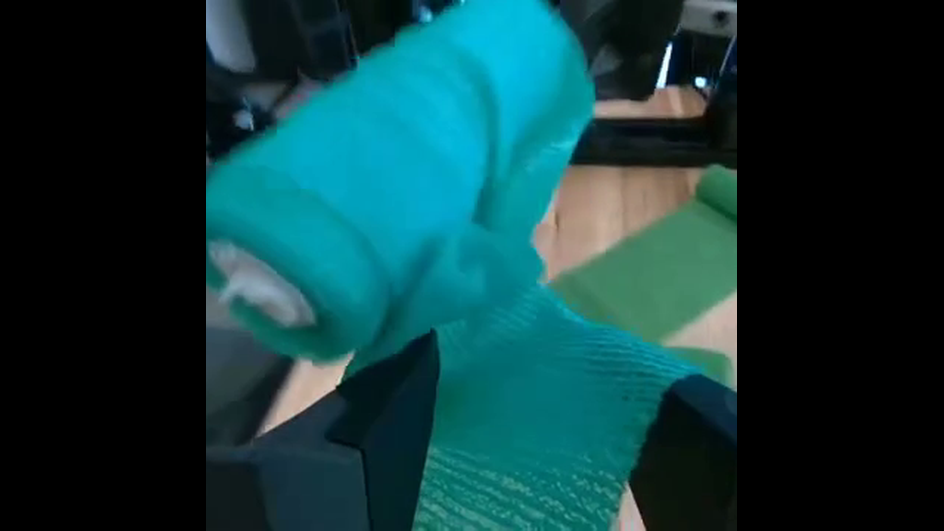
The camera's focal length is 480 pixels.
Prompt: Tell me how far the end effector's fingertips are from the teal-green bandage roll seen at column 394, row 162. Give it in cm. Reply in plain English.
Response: Around 5.0 cm, I'd say.

